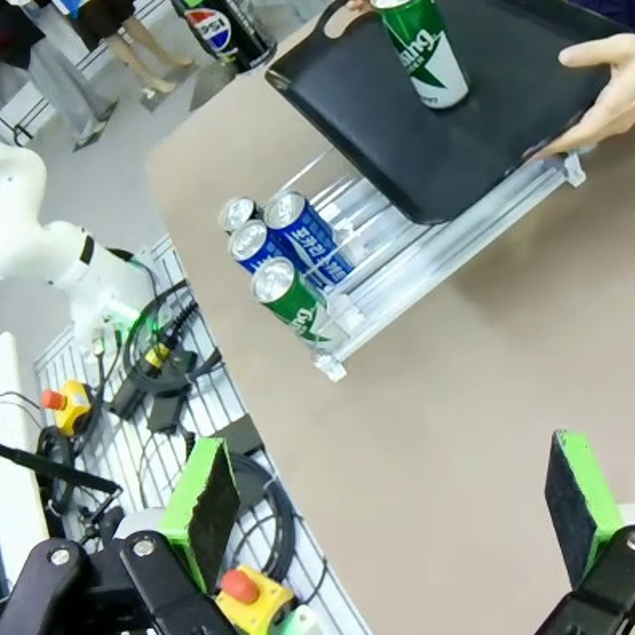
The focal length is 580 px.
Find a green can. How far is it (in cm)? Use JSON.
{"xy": [404, 0], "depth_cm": 48.6}
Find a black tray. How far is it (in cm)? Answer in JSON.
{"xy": [432, 161], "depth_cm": 57.5}
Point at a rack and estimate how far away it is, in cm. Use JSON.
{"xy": [400, 258], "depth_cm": 70.0}
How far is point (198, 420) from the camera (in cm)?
88.8
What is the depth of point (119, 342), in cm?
100.6
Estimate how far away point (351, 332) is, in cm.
66.3
